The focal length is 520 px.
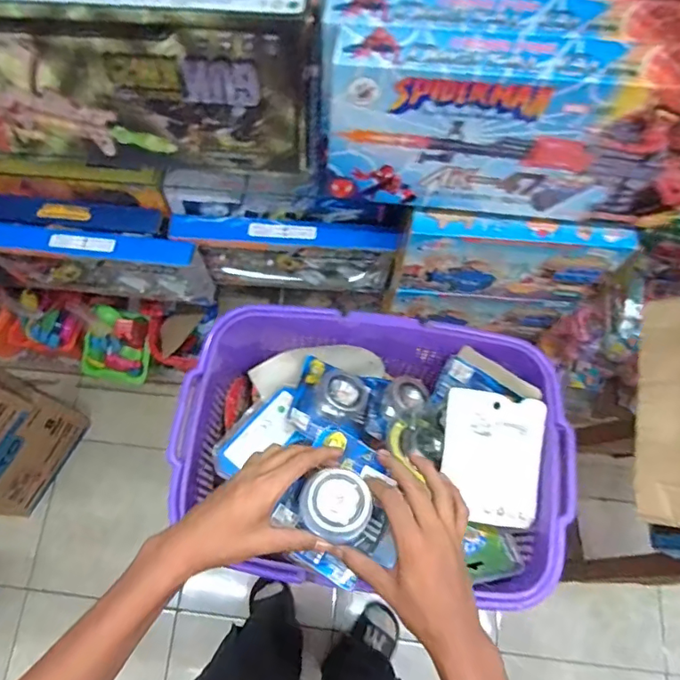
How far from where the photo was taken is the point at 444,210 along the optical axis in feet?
2.330

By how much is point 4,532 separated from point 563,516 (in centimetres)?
162.2

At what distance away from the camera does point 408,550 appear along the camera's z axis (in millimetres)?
407

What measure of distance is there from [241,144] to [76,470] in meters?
1.160

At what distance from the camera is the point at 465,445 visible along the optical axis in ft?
1.861

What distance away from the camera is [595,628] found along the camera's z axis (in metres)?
1.286

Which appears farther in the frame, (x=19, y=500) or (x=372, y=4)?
(x=19, y=500)

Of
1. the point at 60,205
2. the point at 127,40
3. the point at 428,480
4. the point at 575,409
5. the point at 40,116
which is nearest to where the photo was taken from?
the point at 428,480

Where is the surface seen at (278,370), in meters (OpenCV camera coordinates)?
(-0.084, 0.042, 0.679)

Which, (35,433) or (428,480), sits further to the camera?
(35,433)

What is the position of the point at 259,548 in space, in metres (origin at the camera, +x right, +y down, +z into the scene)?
(-0.065, 0.167, 0.399)

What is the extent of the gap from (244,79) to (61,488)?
4.130 feet

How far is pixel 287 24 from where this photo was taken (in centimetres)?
50.5

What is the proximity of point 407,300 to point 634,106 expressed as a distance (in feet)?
1.359

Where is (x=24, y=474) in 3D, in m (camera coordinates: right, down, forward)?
(-0.788, 0.338, 1.207)

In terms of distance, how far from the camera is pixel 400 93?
1.713 ft

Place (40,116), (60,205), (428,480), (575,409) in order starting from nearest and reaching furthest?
(428,480) < (40,116) < (60,205) < (575,409)

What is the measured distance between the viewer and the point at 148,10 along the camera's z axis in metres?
0.493

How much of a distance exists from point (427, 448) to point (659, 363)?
285 mm

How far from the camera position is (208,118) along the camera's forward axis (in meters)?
0.597

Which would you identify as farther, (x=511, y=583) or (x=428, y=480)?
(x=511, y=583)

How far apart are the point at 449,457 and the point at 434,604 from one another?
0.198m

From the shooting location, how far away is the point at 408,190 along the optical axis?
65.3 centimetres
